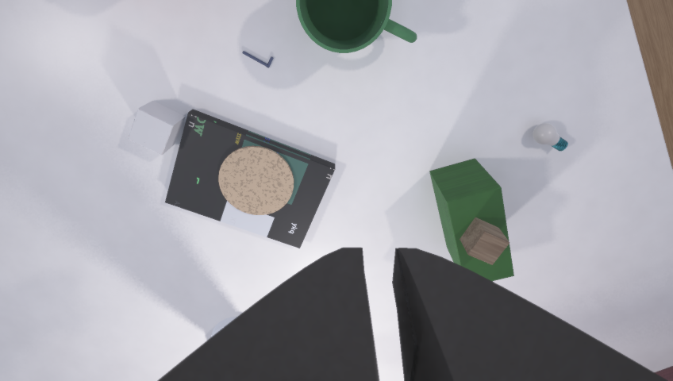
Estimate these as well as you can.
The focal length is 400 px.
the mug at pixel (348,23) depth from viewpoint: 0.415 m
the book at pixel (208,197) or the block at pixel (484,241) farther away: The book
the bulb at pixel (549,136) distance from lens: 0.447 m
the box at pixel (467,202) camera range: 0.413 m
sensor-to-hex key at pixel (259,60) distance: 0.431 m
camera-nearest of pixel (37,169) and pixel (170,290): Pixel (37,169)
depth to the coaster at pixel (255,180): 0.473 m
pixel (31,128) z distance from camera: 0.466 m
